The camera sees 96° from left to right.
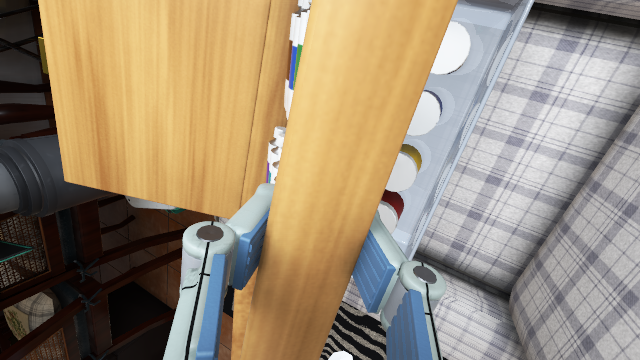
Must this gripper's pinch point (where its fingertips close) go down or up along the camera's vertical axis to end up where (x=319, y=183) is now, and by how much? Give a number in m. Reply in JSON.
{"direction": "up", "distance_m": 0.019}

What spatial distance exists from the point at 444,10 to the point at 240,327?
20.7 centimetres

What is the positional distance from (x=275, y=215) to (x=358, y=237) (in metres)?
0.03

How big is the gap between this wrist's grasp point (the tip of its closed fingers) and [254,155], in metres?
0.16

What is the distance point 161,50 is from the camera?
0.784 feet

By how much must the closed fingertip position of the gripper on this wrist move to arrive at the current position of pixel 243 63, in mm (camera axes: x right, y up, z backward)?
(-61, 117, -115)

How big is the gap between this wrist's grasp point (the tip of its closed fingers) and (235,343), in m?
0.12

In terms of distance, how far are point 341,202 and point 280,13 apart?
185mm

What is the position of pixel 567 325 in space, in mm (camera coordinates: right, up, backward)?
(218, -128, -256)

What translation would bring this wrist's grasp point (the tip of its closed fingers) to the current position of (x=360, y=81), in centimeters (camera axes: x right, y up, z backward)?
(1.4, 4.8, 4.4)

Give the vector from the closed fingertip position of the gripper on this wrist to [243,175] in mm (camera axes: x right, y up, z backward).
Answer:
(-72, 25, -158)

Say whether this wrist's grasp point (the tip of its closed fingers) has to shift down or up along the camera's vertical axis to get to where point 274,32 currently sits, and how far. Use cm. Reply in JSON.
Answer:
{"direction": "up", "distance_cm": 13.5}

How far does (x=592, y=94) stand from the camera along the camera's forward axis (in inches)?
11.94

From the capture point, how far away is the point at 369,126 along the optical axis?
0.09 m

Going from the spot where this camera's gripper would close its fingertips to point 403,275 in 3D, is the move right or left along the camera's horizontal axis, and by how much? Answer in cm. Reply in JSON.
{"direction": "right", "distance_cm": 2.9}

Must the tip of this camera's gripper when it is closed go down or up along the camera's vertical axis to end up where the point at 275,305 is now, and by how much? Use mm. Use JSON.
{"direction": "down", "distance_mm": 30}

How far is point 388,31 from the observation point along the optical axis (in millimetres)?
76

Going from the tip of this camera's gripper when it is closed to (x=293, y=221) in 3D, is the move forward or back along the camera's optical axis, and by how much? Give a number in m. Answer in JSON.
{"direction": "back", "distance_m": 0.027}

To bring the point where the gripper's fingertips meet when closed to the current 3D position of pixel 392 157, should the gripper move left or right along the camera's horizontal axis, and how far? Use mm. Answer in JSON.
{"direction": "right", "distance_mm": 26}

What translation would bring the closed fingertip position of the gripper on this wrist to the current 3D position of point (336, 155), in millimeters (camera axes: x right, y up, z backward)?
(8, 28, 35)
